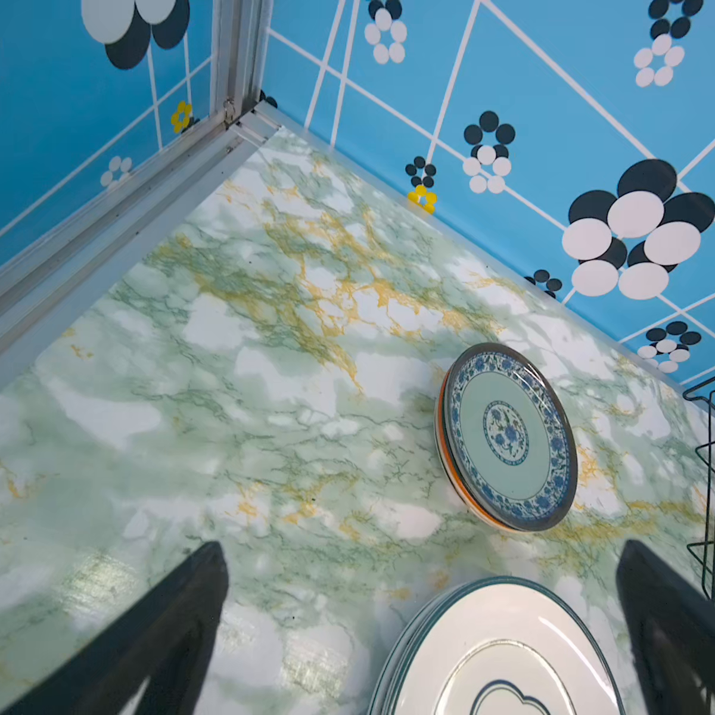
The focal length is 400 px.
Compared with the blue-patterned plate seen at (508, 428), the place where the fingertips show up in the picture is lower.
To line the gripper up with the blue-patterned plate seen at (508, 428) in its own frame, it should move 8.6 cm right and 14.5 cm down.
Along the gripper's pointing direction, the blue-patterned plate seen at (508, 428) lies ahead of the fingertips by 22.6 cm.
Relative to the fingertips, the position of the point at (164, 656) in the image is lower.
